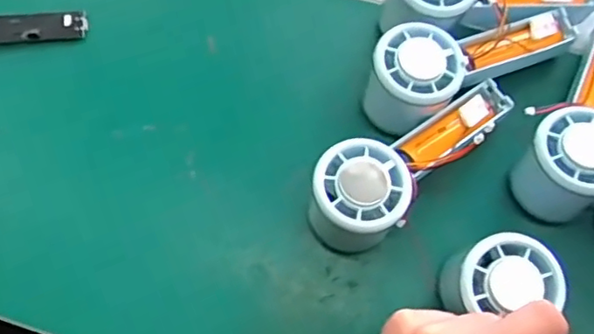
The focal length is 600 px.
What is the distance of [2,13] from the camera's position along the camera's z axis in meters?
0.460

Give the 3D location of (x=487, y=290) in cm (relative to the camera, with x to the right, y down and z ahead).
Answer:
(10.5, 6.8, 33.1)

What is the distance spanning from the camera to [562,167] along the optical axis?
0.356 metres

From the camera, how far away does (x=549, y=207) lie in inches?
14.93

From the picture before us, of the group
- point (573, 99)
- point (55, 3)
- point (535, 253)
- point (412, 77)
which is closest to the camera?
point (535, 253)

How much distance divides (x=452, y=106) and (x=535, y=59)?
9.7cm

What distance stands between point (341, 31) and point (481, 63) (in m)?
0.103

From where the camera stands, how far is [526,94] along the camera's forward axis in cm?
45.9

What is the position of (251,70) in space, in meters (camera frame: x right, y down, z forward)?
(-0.034, -0.073, 0.450)

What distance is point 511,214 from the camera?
0.406 meters

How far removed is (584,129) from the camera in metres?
0.362

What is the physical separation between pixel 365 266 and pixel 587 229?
14.8cm

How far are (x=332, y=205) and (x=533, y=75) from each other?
22.0 cm

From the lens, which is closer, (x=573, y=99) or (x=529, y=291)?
(x=529, y=291)

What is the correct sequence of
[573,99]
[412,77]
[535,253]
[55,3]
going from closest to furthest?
1. [535,253]
2. [412,77]
3. [573,99]
4. [55,3]

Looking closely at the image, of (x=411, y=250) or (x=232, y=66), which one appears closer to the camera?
(x=411, y=250)

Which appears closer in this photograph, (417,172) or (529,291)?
(529,291)

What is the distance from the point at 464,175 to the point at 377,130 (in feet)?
0.216

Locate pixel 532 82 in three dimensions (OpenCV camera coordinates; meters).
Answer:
(0.182, -0.065, 0.462)

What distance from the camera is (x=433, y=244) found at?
0.402m

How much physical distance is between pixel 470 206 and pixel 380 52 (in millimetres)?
120

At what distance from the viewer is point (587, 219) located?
400mm

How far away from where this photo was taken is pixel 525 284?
0.335 metres
